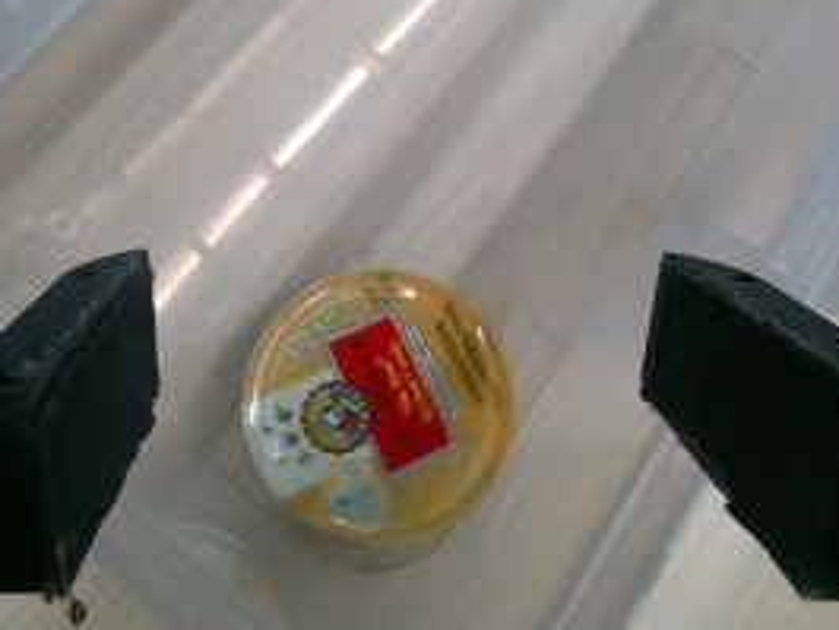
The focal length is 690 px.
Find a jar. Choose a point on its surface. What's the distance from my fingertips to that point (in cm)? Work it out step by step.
Where the fingertips would meet: pixel (400, 296), depth ~ 11.4 cm
Jar: pixel (378, 409), depth ~ 17.7 cm
Ahead = object depth - fingertip depth = 17.7 - 11.4 = 6.3 cm
Right of the fingertips ~ 0.0 cm
Down from the fingertips ~ 3.4 cm
Straight-line distance = sqrt(ahead**2 + right**2 + down**2) = sqrt(6.3**2 + 0.0**2 + 3.4**2) = 7.2 cm
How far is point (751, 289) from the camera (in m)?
0.08
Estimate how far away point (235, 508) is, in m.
0.20
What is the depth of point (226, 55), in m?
0.23
